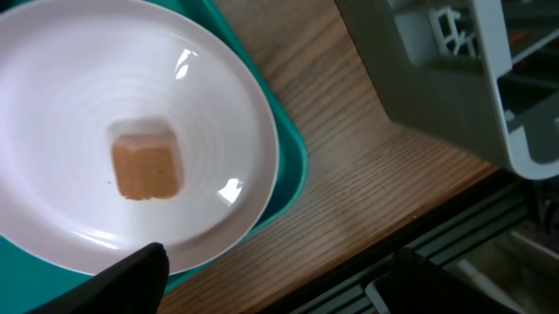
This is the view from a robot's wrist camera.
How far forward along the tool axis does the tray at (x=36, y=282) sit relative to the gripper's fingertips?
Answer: 3.2 inches
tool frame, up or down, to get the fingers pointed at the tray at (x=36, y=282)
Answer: down
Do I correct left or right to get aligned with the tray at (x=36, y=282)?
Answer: left
